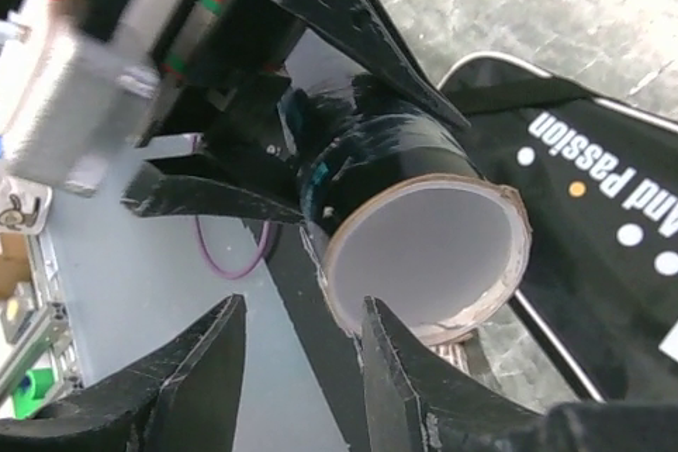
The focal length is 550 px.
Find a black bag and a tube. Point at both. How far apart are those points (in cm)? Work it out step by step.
Black bag: pixel (640, 292), depth ≈ 29.2 cm
Tube: pixel (412, 233), depth ≈ 17.7 cm
Gap across the image ≈ 14.4 cm
Depth gap = 29.2 − 17.7 = 11.5 cm
Distance = √(gap across the image² + depth gap²) = √(14.4² + 11.5²) = 18.4 cm
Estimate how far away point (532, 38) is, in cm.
38.1
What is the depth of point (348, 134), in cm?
20.1
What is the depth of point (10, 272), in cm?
234.6
